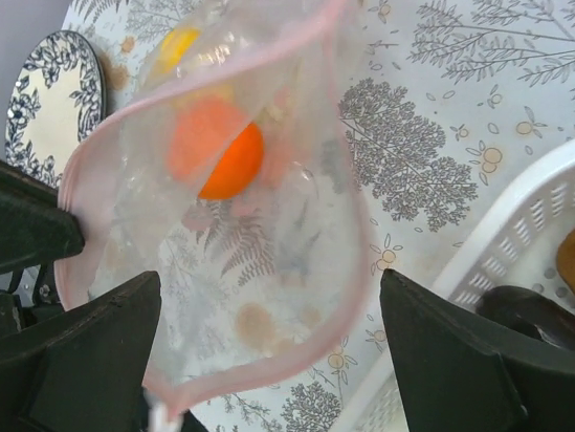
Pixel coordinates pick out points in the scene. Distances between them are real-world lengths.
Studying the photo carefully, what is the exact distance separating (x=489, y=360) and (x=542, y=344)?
0.058ft

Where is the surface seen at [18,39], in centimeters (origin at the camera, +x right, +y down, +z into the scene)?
(-37.1, -24.3, 55.6)

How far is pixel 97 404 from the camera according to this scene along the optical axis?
3.73 inches

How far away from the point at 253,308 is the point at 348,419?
15.6 cm

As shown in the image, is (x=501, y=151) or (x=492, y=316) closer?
(x=492, y=316)

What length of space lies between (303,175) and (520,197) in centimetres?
18.4

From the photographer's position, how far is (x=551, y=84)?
260 millimetres

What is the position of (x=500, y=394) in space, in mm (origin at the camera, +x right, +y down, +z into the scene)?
(37, 31, 71)

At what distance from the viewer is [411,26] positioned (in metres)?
0.31

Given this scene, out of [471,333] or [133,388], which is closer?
[471,333]

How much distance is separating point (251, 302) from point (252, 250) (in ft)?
0.15

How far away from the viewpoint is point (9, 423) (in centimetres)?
6.3

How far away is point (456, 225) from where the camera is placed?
0.28 meters

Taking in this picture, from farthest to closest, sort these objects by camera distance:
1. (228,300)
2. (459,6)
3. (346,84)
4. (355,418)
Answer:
(228,300), (346,84), (459,6), (355,418)

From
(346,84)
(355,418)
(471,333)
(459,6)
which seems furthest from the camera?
(346,84)

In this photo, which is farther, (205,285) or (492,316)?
(205,285)

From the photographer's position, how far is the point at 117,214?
0.13m

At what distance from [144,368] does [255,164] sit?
0.20 metres

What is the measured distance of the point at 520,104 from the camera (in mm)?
268

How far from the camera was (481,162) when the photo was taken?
0.28 metres

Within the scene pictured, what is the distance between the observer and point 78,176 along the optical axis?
0.388 feet

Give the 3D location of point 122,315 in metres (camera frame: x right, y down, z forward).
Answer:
(-0.045, 0.027, 0.110)

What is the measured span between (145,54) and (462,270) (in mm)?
410
